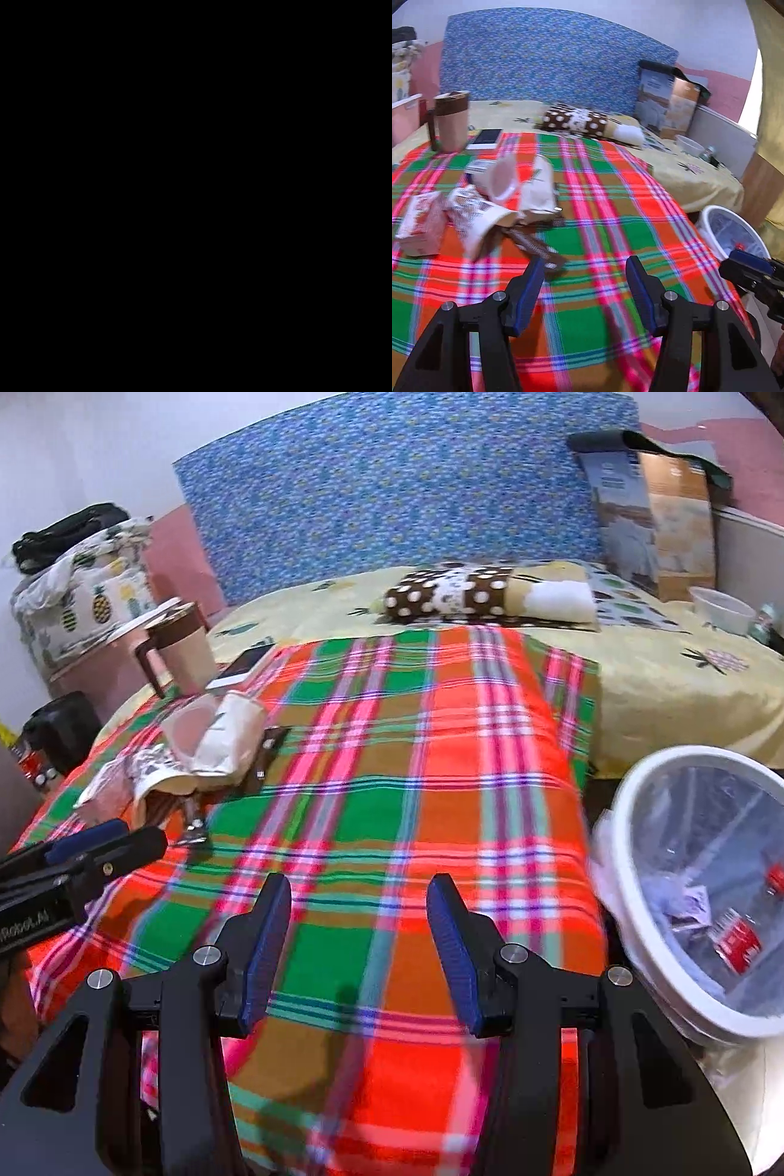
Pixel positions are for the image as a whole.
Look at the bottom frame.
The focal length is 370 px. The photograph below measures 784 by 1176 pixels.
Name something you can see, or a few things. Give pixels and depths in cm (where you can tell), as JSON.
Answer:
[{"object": "cloth", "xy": [424, 784], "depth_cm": 26.3}, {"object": "white bin", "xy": [726, 892]}]

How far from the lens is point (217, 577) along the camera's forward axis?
136.1 centimetres

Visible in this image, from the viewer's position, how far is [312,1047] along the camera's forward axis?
135mm

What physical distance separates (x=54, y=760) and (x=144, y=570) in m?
0.77

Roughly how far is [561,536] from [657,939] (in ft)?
4.97

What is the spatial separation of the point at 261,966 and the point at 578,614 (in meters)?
0.81

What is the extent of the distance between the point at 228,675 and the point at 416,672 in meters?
0.29

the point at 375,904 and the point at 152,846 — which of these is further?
the point at 375,904

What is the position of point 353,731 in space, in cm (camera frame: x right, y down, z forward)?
(-3.5, -4.6, 33.1)

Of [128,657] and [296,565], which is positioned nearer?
[128,657]

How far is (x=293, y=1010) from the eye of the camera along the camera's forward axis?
0.15m

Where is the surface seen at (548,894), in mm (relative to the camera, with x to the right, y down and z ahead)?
(85, 58, 180)

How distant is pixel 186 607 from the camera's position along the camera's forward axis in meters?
0.45

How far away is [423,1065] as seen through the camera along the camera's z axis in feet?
0.41

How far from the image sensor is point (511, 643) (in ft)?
1.46

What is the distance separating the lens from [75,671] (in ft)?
3.00

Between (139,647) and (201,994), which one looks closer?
(201,994)

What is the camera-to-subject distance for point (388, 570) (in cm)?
127.9
